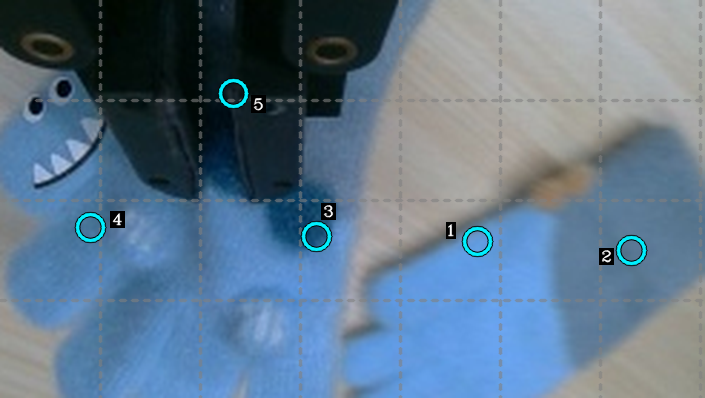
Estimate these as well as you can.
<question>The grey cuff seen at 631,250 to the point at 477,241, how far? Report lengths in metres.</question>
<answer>0.049m</answer>
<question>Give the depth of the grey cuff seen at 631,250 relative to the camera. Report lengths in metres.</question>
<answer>0.203m</answer>
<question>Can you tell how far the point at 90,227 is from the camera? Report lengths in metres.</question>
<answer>0.098m</answer>
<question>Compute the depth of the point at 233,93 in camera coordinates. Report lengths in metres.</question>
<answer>0.070m</answer>
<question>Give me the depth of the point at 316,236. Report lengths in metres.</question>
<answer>0.096m</answer>
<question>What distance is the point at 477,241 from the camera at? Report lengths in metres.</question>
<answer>0.198m</answer>
